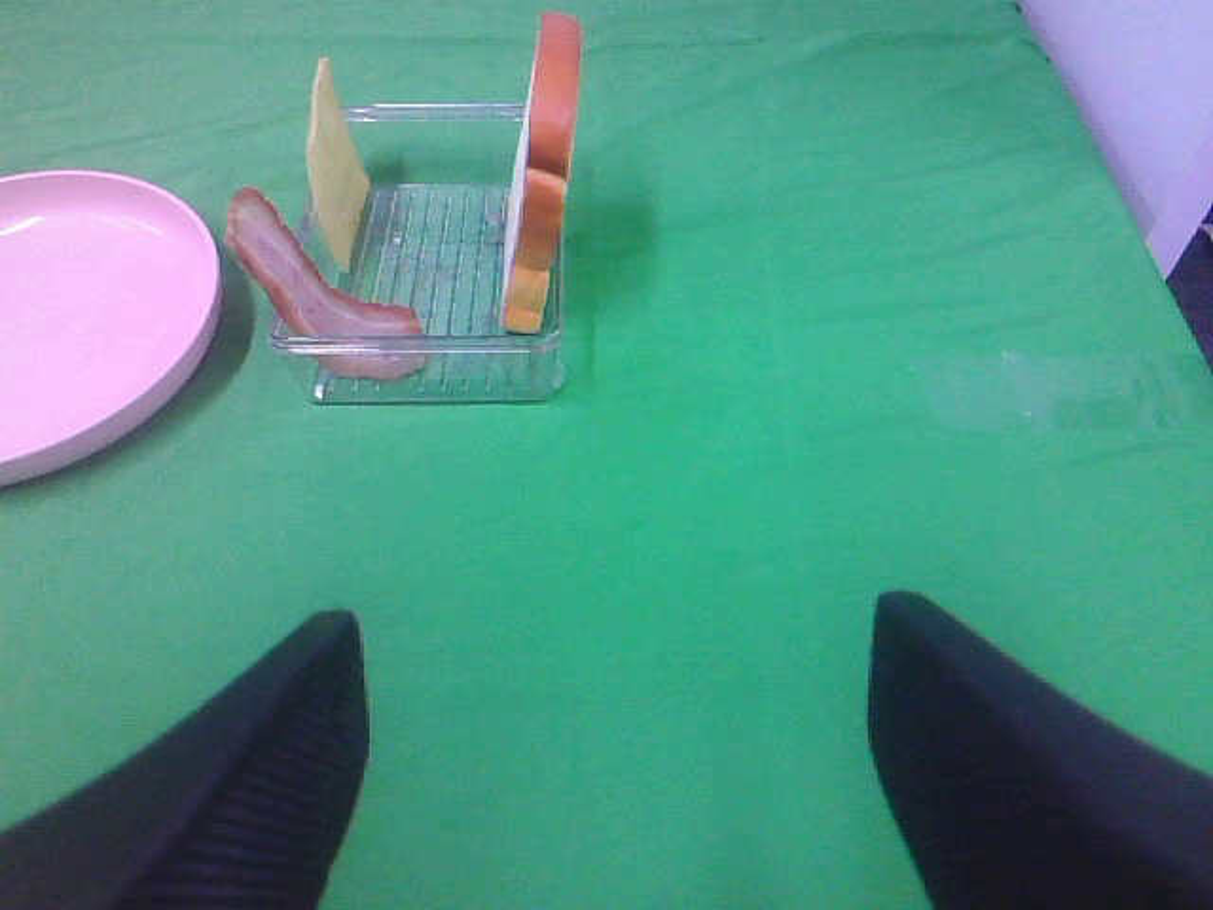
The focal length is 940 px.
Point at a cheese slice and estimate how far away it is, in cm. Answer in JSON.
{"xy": [338, 181], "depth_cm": 51.8}
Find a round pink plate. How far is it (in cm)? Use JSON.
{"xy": [107, 260], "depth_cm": 51.9}
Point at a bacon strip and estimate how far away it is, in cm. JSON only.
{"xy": [317, 311], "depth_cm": 44.9}
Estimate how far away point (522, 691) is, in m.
0.371
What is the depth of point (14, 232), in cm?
52.9
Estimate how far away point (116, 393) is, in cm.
45.6
